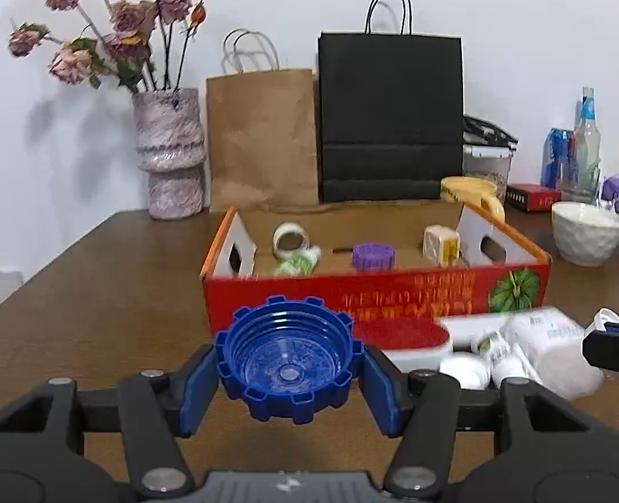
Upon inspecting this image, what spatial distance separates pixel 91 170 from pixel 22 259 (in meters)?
0.336

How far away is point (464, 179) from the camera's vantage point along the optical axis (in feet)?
2.269

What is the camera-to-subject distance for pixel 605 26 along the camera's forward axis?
71.1 cm

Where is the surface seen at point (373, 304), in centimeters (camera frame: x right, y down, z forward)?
(5.6, 4.6, 36.7)

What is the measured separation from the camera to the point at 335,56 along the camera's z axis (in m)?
0.675

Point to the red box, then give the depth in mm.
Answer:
(373, 295), 363 mm

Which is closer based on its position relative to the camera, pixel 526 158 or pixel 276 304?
pixel 276 304

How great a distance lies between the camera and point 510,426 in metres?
0.075

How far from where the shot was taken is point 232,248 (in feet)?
1.574

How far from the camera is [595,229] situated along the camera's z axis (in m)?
0.482

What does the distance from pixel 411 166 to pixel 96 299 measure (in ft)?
1.805

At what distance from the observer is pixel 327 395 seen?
135 mm

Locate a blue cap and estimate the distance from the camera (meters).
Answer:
(290, 363), 0.150 meters

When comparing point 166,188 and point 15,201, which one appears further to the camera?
point 15,201

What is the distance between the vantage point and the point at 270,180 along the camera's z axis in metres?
0.775

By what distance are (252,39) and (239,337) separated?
2.475 ft

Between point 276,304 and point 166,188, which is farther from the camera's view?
point 166,188

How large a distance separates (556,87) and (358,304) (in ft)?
2.510

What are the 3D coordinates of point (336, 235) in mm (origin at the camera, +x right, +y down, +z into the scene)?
(37, -21, 583)
